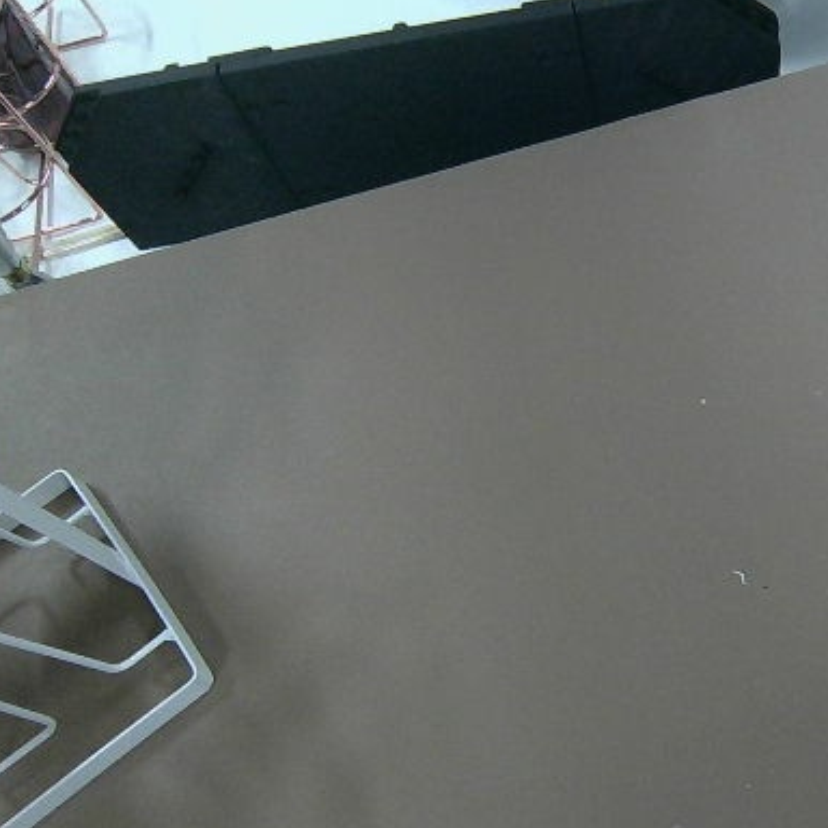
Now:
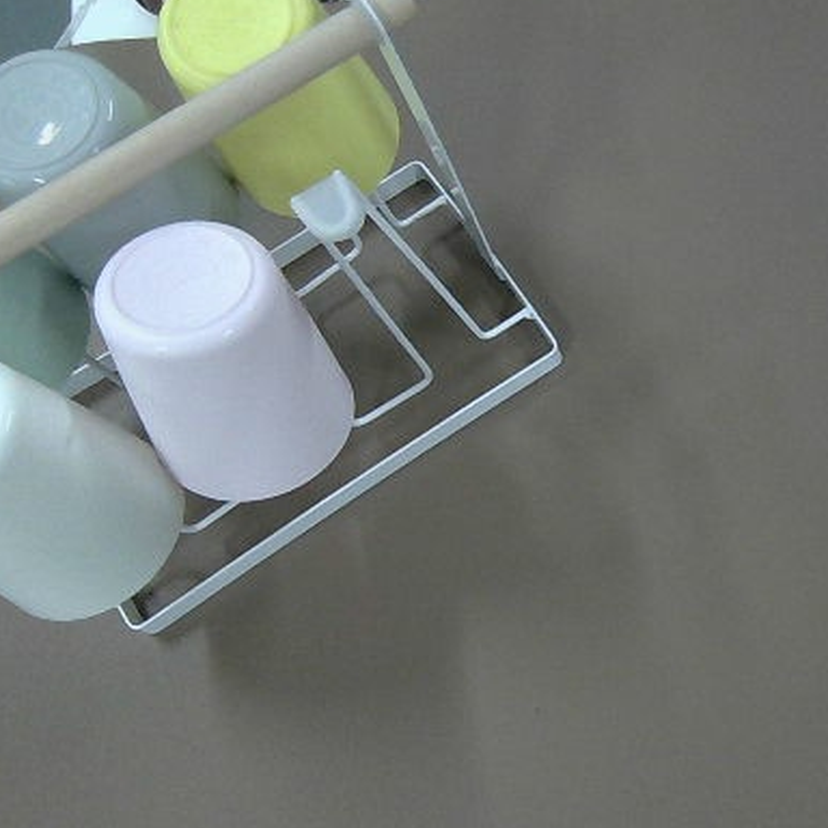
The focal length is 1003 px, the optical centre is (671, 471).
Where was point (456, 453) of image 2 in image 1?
[89, 808]
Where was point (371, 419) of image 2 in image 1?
out of view
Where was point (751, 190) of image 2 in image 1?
[427, 464]
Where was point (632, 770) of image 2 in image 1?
out of view
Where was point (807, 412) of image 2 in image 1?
[484, 721]
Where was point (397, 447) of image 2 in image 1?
[23, 807]
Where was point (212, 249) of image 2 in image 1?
out of view
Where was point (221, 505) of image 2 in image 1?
out of view
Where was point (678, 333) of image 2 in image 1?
[342, 638]
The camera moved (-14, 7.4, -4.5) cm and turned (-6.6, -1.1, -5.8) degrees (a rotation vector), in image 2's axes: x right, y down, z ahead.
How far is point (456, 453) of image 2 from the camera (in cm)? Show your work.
Same point in image 1: (89, 808)
Lens distortion: small
Corrected for the turn = (89, 808) rotated by (6.6, 1.1, 5.8) degrees = (106, 625)
Disparity in x = 106 − 456 = -350 px
Pixels from centre = 106 − 671 = -565 px
Depth = (focal length × move right − pixels from centre × move ahead) ÷ disparity = (1003 × (-14) − (-565) × (-4.5)) ÷ (-350) = (-14042 − 2542.5) ÷ (-350) = -16584.5 ÷ (-350) = 47.4 cm
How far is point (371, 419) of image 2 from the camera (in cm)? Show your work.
Same point in image 1: out of view, so can't triangulate
Estimated depth ≈ 47.3 cm
